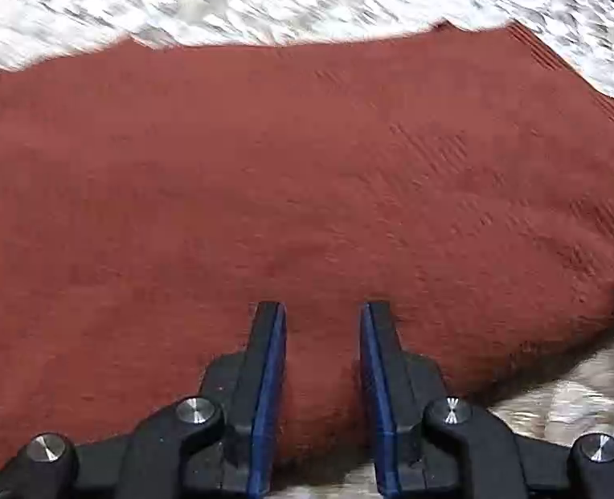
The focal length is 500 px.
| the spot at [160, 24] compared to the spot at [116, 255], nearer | The spot at [116, 255]. |
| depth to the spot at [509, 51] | 0.264 meters. |
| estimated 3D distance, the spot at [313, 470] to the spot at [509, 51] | 0.255 meters. |
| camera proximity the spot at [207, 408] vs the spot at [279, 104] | The spot at [207, 408]. |
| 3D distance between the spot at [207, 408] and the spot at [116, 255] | 0.081 meters. |
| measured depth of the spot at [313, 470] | 0.134 meters. |
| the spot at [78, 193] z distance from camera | 0.157 meters. |
